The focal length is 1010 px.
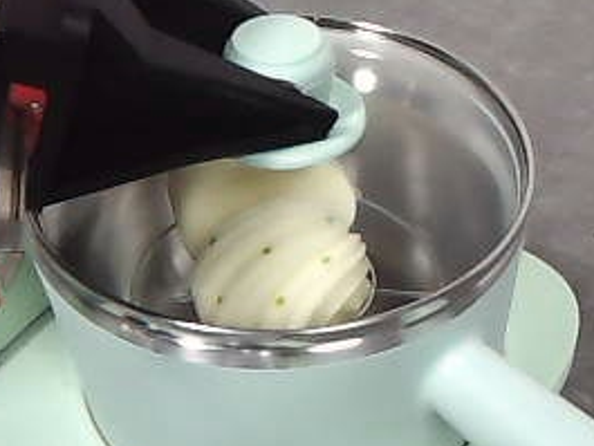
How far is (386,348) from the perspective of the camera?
0.280m

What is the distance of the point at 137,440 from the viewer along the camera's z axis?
0.325 meters

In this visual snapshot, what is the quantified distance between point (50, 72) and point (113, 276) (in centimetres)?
11.5

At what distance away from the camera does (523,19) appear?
26.12 inches

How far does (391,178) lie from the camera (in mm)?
382

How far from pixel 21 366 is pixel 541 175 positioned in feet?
0.959

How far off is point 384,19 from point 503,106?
33.3cm

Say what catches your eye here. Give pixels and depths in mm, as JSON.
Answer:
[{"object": "pleated bun", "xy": [281, 270], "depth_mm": 319}, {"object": "steamer", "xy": [281, 402], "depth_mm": 285}, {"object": "smooth bun", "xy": [225, 196], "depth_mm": 349}]

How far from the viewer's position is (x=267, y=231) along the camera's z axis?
0.326 metres

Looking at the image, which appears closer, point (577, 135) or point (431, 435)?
point (431, 435)

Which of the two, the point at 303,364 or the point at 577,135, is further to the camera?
the point at 577,135

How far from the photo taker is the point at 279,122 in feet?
0.948

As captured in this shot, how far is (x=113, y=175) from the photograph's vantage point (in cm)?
29.1

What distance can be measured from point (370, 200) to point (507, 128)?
69mm

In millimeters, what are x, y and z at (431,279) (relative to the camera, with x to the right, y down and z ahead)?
(49, 20, 369)

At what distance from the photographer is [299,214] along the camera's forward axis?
33.1 cm

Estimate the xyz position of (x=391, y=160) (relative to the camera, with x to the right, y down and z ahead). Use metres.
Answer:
(0.035, -0.024, 0.380)
